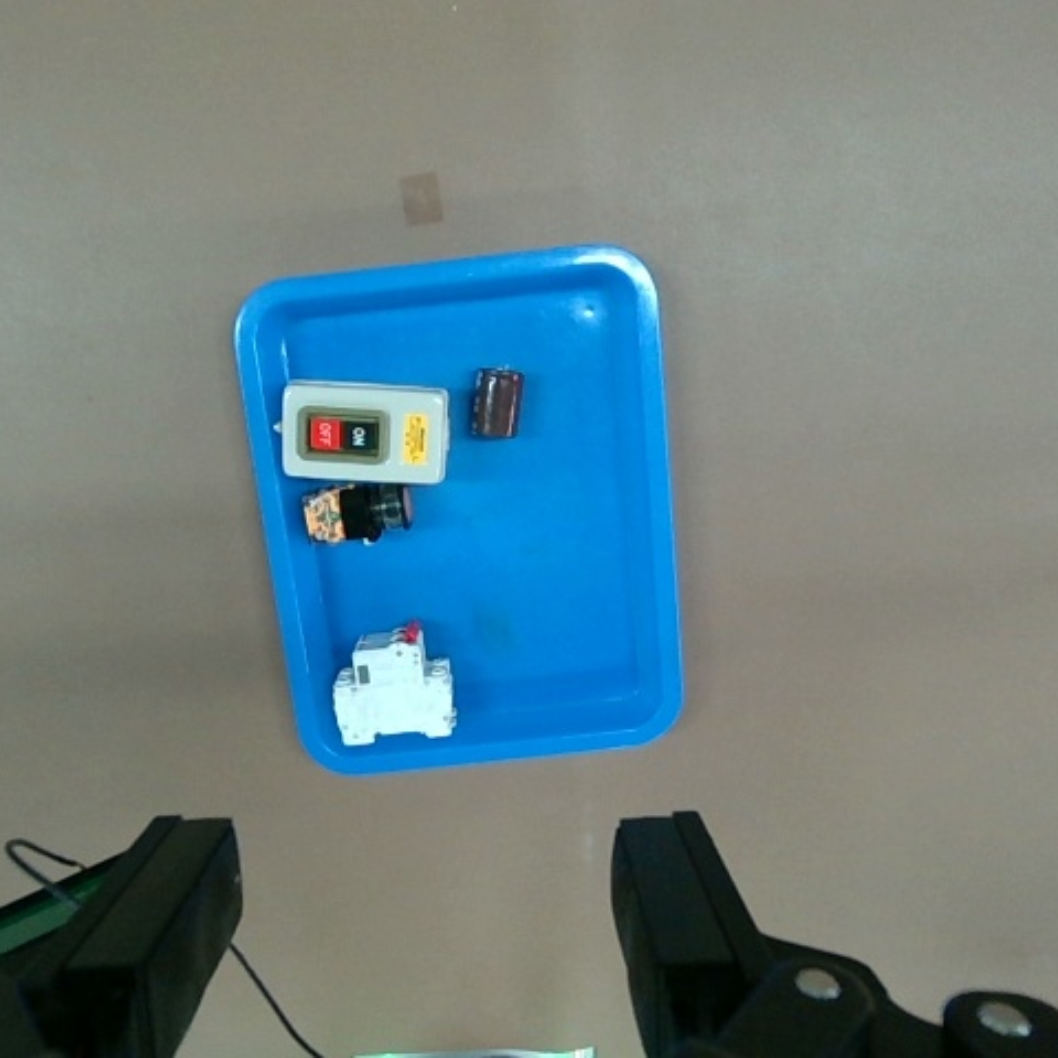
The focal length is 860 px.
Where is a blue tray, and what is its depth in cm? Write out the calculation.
Position in the image: (534, 560)
Endpoints: (439, 264), (494, 759)
Size in the image = sqrt((494 - 439)^2 + (759 - 264)^2) = 498 px
Actual size: about 33.0 cm
Distance = focal length * actual size / size in the image = 860 * 33.0 / 498 = 57.0 cm
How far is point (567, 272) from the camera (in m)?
0.527
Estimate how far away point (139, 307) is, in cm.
54.8
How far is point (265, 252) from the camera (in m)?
0.541
